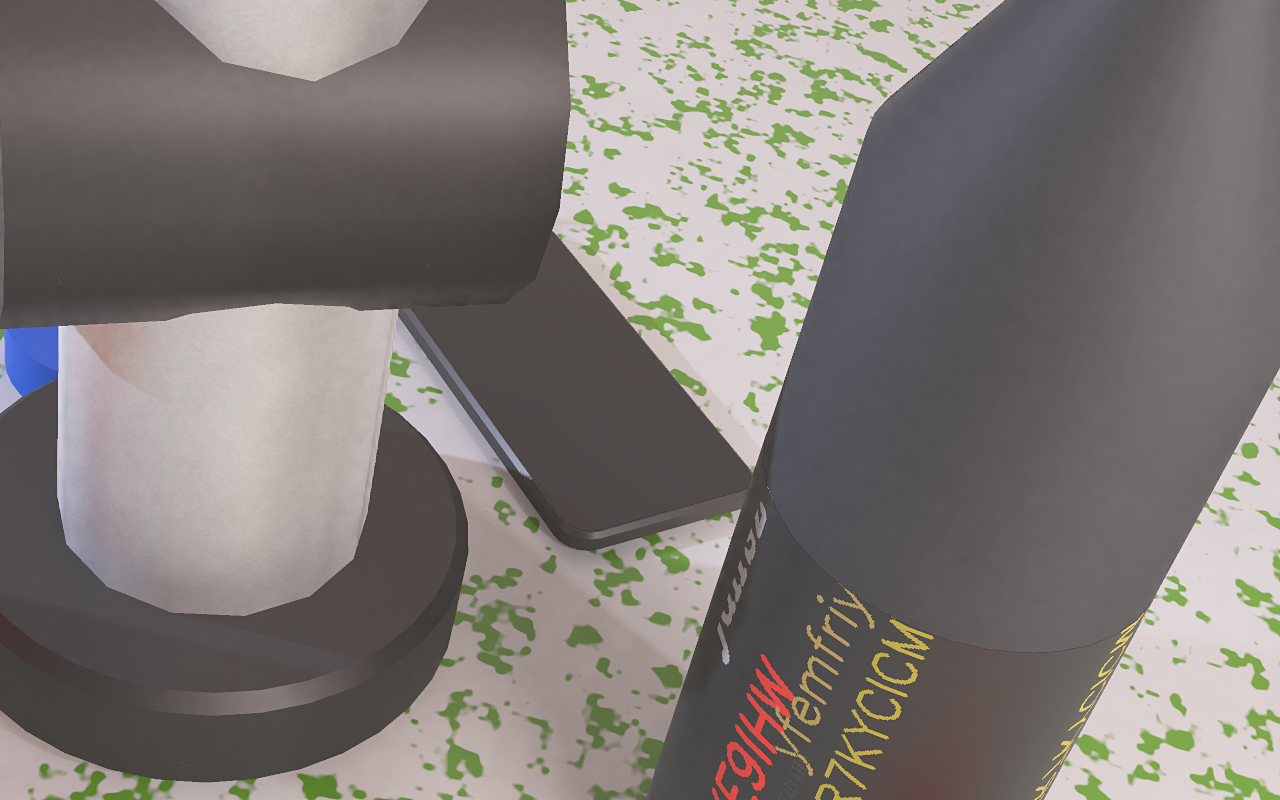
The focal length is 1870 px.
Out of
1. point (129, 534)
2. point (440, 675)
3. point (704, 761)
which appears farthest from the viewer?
point (440, 675)

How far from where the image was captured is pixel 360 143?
1.288ft

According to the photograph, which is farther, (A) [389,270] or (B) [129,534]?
(B) [129,534]

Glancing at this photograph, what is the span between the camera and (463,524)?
1.760ft

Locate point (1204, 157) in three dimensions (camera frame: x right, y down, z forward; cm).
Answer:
(9.3, -4.0, 31.0)

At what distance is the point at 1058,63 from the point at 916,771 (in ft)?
0.50

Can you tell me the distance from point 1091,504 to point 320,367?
19.2cm

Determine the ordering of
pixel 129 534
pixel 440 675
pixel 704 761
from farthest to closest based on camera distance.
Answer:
1. pixel 440 675
2. pixel 129 534
3. pixel 704 761

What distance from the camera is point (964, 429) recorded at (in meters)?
0.34

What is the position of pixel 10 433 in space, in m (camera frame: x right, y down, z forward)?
(-0.176, 0.009, 0.524)

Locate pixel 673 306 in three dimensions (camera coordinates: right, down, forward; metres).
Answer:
(0.012, -0.034, 0.692)

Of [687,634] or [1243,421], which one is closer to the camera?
[1243,421]

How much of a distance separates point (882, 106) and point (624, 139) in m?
0.42

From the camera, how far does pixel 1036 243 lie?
31.6cm

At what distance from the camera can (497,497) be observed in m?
0.59

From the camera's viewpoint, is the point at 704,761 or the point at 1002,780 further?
the point at 704,761

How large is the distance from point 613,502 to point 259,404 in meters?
0.17

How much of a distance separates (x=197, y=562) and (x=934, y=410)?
219mm

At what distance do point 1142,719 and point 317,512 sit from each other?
26.7 centimetres

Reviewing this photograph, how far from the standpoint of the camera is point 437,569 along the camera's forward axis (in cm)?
51.8

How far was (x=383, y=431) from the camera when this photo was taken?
1.823 ft

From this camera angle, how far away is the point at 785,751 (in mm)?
401

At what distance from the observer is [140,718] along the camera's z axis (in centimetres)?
46.9
